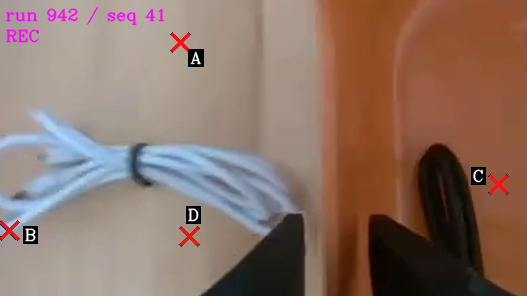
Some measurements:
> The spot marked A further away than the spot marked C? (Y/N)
Y
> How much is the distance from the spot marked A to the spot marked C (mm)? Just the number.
133
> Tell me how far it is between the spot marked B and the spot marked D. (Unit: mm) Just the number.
72
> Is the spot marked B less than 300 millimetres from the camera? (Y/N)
Y
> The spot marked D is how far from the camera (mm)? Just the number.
178
